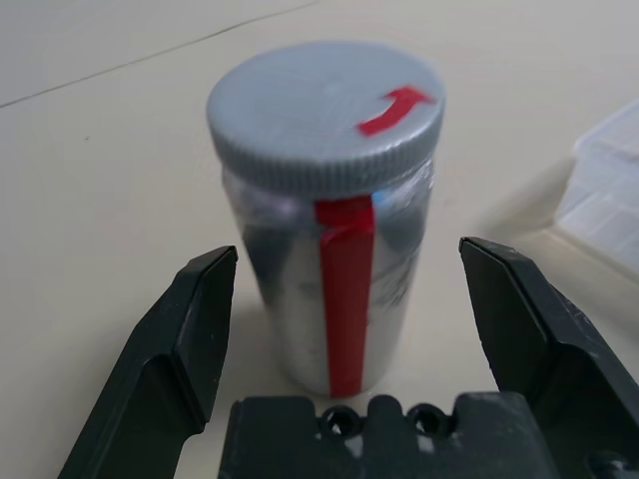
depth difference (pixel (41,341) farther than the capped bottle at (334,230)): 8.7 centimeters
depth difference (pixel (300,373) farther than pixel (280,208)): 6.2 centimeters
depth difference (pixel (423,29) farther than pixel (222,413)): 23.5 centimeters
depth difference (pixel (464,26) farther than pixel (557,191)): 16.2 centimeters
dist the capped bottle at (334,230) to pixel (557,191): 19.4 centimeters
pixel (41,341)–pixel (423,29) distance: 39.6 centimeters
